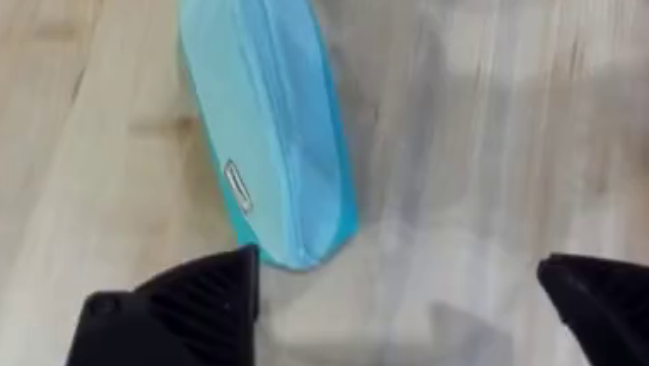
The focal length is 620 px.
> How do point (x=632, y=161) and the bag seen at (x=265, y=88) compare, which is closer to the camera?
bag seen at (x=265, y=88)
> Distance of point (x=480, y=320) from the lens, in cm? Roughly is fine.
40
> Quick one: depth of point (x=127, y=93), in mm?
437
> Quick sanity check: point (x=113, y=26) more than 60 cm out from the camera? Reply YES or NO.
NO
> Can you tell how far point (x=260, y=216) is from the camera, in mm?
345
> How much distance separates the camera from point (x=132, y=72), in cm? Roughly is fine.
44
